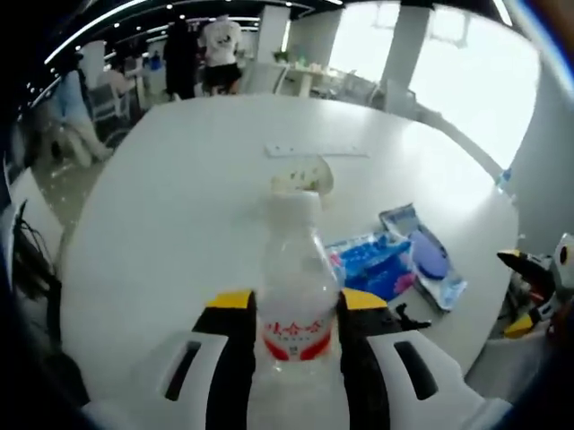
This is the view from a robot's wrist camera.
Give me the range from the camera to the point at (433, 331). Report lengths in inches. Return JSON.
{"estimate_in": 7.1}
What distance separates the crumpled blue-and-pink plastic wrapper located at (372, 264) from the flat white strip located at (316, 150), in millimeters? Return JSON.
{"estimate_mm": 330}
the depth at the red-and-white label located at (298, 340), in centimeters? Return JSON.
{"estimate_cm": 9.2}
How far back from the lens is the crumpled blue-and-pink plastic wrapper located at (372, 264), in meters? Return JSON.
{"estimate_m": 0.209}
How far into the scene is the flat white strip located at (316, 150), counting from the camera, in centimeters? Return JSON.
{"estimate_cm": 45.7}
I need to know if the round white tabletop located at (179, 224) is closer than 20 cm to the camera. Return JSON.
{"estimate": false}
